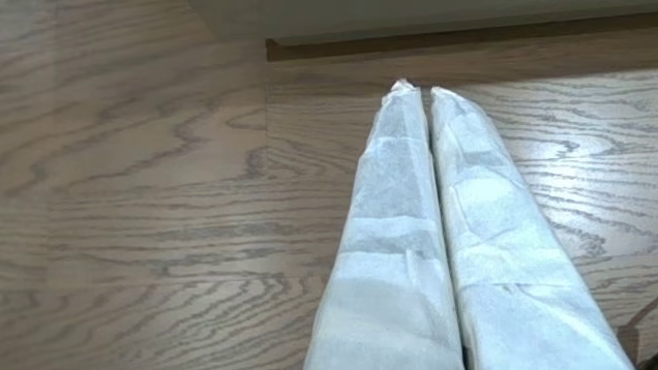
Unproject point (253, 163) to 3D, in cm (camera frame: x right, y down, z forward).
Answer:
(-10.0, -2.9, 90.8)

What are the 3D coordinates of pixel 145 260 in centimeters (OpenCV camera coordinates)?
(-24.2, 10.0, 90.7)

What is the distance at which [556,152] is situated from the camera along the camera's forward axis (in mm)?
857

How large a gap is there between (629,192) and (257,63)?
1.717 ft

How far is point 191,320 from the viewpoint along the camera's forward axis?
0.887 meters

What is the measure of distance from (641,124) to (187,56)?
2.038ft

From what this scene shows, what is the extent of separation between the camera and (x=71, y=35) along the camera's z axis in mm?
973

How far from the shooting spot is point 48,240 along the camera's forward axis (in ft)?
3.045

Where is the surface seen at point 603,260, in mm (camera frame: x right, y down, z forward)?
(345, 95, 830)

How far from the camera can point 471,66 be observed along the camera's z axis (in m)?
0.888

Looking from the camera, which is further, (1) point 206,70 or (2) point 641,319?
(1) point 206,70

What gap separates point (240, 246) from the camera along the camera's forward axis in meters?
0.893

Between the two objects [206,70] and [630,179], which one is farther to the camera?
[206,70]

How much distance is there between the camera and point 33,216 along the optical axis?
3.072 feet

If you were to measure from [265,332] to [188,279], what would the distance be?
0.123 meters

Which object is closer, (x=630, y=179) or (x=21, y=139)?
(x=630, y=179)

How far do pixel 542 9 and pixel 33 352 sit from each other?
780 mm

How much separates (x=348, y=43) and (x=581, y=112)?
0.326 m

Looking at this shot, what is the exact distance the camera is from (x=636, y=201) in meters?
0.834

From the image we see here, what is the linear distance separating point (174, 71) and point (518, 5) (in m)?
0.476

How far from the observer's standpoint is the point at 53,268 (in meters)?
0.922
